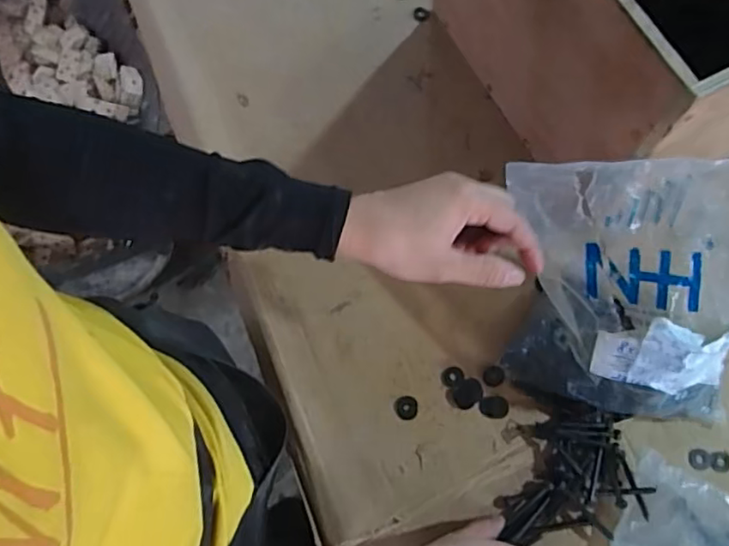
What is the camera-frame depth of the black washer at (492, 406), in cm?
55.0
